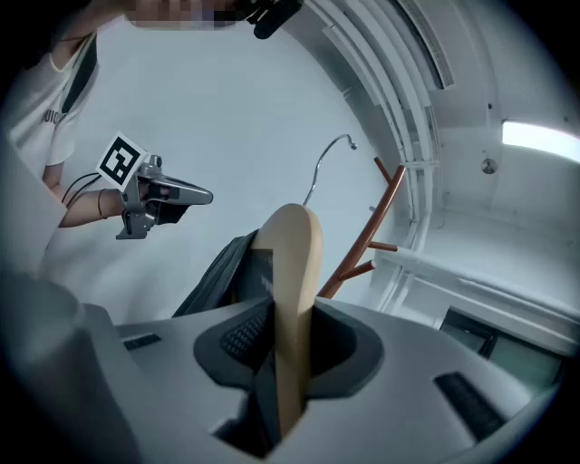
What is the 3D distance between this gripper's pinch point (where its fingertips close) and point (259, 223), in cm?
55.3

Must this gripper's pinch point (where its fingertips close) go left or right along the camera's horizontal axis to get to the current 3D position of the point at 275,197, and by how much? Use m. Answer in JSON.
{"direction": "left", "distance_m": 0.067}

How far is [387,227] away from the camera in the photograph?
51.39 inches

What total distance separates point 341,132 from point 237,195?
0.81 metres

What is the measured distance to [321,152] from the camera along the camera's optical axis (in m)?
0.74

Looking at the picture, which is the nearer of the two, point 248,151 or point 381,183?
point 248,151

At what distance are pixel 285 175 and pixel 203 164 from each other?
0.37 metres

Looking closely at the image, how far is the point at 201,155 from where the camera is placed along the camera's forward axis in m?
0.45

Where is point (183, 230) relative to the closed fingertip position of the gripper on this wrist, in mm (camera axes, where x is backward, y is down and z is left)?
(-356, -48, 420)

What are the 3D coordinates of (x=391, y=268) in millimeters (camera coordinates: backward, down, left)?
(-1289, 437, -1116)

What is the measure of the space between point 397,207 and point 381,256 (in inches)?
23.90

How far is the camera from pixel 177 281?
0.47 metres

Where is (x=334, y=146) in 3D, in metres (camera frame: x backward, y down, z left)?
(-0.794, -0.542, -0.285)

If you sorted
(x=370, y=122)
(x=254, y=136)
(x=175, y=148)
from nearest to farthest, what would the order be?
(x=175, y=148), (x=254, y=136), (x=370, y=122)

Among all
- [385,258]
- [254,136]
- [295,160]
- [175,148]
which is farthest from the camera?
[385,258]

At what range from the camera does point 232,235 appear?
1.892 feet

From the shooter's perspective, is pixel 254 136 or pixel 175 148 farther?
pixel 254 136

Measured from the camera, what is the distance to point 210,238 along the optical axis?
0.53m

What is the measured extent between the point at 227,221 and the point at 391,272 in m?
1.63

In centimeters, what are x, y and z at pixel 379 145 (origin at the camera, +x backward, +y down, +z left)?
(-102.7, -78.0, -81.7)

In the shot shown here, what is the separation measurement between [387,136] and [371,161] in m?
0.49

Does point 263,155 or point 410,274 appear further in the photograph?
point 410,274

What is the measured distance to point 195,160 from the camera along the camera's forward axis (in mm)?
444

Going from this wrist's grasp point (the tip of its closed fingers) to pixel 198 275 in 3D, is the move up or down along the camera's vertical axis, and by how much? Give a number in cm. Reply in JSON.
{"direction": "down", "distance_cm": 14.7}

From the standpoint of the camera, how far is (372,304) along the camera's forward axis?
1.24 m

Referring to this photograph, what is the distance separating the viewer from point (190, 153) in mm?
428

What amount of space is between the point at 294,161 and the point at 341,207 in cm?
46.6
